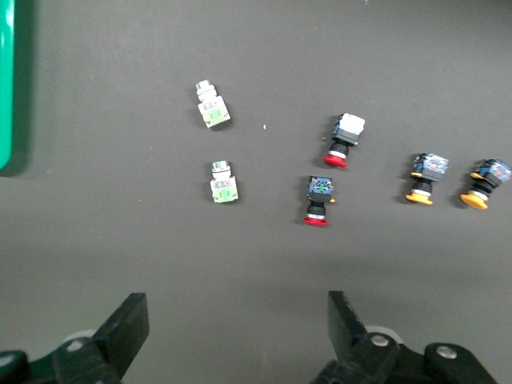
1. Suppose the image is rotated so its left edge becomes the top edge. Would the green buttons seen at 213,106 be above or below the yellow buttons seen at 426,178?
above
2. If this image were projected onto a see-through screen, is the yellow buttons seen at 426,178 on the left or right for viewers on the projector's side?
right
